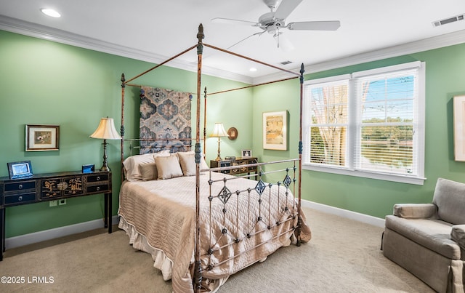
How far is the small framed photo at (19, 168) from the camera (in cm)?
278.3
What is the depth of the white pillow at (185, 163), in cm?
371.1
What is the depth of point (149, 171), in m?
3.414
